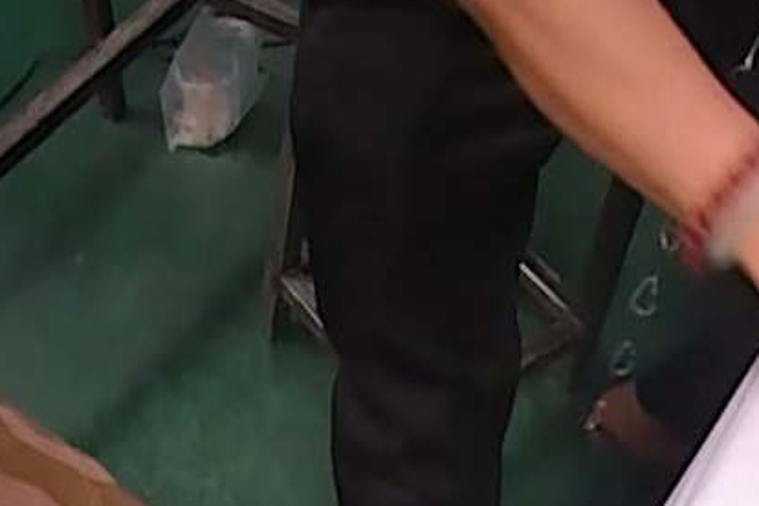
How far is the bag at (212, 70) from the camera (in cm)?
161.7
